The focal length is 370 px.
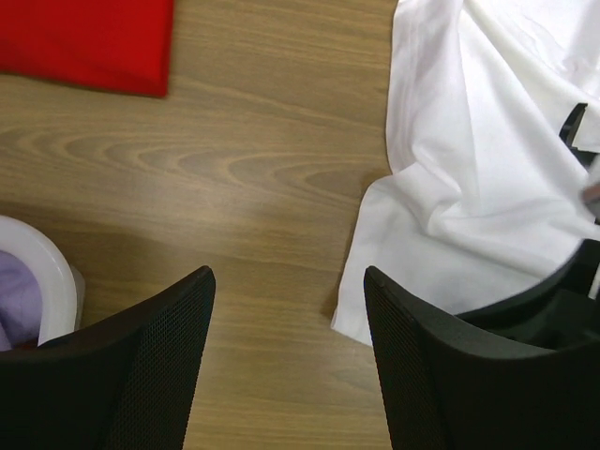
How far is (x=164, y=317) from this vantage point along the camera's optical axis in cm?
9.7

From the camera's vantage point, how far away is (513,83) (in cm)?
29.1

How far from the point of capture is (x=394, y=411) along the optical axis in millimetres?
103

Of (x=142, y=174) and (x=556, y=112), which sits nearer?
(x=142, y=174)

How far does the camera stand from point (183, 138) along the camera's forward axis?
26.3 cm

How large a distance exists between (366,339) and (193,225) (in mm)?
157

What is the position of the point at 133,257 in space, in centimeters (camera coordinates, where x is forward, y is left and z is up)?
(26.1, 12.1, -2.0)

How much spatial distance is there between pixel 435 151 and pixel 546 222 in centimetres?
12.0

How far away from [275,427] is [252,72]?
0.266 metres

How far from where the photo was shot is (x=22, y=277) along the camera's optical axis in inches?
7.60

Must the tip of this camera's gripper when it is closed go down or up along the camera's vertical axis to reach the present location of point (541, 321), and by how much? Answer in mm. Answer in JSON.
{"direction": "down", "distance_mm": 23}

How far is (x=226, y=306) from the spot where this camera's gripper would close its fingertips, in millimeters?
137

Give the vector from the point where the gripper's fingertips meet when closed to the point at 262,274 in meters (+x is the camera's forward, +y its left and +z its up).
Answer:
(0.124, 0.024, -0.014)

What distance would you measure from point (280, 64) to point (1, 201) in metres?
0.218

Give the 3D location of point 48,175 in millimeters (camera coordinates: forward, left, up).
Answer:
(253, 177, 37)

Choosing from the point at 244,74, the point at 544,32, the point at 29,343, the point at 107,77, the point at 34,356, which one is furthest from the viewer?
the point at 544,32

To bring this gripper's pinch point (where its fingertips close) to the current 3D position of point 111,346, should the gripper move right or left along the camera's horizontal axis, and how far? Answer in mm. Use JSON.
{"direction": "left", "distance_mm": 31}

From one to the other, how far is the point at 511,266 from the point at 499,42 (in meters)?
0.180

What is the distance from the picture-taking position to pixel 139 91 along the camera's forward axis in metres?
0.248

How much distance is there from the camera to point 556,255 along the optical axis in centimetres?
30.1

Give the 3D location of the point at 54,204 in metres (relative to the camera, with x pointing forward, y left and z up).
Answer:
(0.254, 0.173, 0.017)

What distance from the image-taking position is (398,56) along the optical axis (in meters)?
0.280

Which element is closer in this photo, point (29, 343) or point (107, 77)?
point (29, 343)

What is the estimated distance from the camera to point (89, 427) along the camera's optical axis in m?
0.065

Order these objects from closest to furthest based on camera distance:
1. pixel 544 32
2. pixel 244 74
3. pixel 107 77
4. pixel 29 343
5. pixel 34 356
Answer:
1. pixel 34 356
2. pixel 29 343
3. pixel 107 77
4. pixel 244 74
5. pixel 544 32

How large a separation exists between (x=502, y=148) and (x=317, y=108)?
0.502 ft

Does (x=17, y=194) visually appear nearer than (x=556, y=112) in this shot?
Yes
